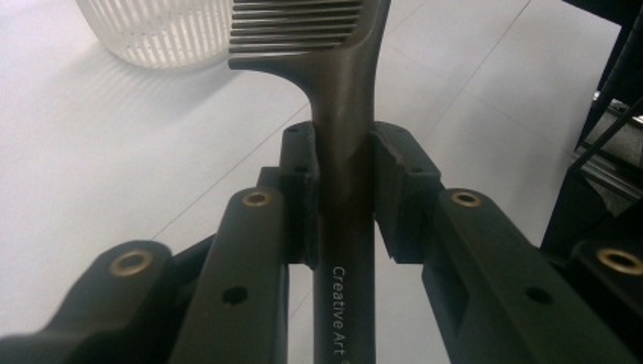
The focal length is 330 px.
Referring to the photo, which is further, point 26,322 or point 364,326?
point 26,322

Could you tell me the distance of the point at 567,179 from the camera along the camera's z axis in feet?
0.940

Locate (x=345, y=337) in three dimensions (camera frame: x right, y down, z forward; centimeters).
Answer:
(0.7, 4.7, 9.9)

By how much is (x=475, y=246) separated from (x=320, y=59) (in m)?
0.062

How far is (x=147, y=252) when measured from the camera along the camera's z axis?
0.065m

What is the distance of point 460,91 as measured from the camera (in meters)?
0.301

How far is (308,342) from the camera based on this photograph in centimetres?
17.9

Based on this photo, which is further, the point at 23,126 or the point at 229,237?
the point at 23,126

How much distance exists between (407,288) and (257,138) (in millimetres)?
146

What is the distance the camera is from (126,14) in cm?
21.6

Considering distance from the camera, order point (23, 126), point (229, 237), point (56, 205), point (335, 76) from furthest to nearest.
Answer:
1. point (23, 126)
2. point (56, 205)
3. point (335, 76)
4. point (229, 237)

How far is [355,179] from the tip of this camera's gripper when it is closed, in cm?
1.1

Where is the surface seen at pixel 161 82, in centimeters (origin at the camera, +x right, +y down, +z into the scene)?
(-12.6, -7.8, 25.7)

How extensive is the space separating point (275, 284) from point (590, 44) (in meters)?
0.478

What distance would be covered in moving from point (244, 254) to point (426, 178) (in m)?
0.047

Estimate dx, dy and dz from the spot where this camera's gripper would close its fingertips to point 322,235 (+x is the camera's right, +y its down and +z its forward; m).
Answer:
(-0.005, 0.021, -0.008)

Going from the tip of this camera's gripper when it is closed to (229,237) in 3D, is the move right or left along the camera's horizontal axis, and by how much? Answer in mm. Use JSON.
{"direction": "left", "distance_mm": 23}

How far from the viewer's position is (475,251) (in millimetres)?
63

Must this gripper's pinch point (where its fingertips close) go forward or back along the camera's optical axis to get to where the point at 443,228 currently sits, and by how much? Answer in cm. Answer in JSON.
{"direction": "back", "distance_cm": 3.3}

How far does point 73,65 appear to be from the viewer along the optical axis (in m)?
0.253

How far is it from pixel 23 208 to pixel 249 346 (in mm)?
223

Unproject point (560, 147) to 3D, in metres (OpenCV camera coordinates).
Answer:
(0.207, -0.030, 0.283)

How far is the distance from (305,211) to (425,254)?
33 millimetres

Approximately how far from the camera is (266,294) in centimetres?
5.4

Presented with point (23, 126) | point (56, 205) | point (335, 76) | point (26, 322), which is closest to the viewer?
point (335, 76)

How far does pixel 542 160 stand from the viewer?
27.2 cm

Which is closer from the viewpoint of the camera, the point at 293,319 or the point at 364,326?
the point at 364,326
